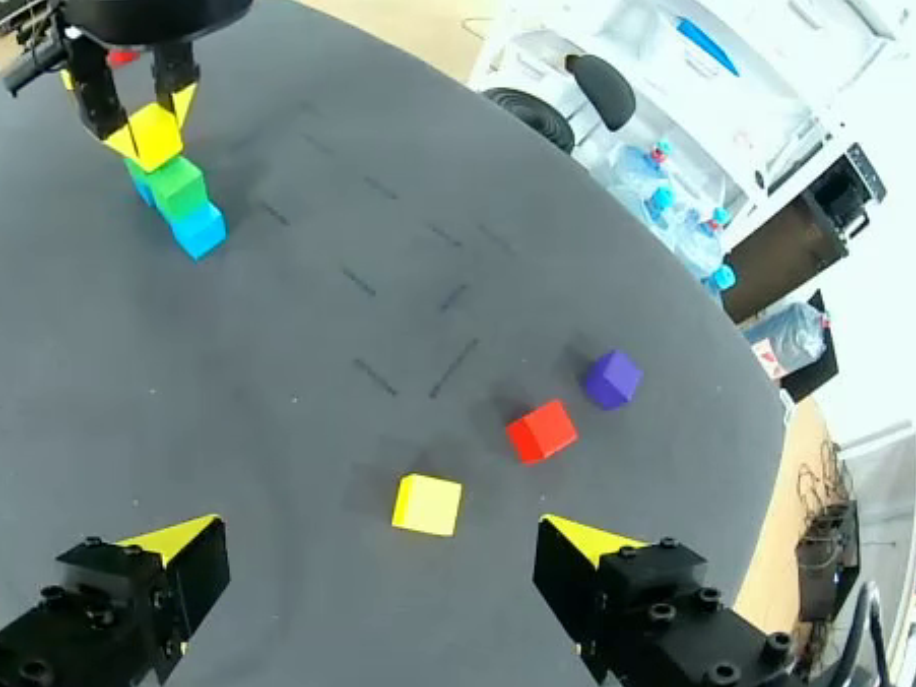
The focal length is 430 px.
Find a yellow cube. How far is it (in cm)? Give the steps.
Position in the image: (427, 507)
Endpoints: (421, 532), (433, 478)
Apparent size = sqrt((433 - 421)^2 + (532 - 478)^2) = 55 px
True size: about 3.1 cm
Depth = focal length * true size / apparent size = 430 * 3.1 / 55 = 24.2 cm
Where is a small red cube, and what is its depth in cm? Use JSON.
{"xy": [539, 435], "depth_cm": 25.7}
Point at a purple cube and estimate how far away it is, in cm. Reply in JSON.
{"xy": [612, 381], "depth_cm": 28.2}
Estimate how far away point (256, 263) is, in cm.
29.3
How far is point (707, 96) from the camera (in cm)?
83.9
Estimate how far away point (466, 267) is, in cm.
32.6
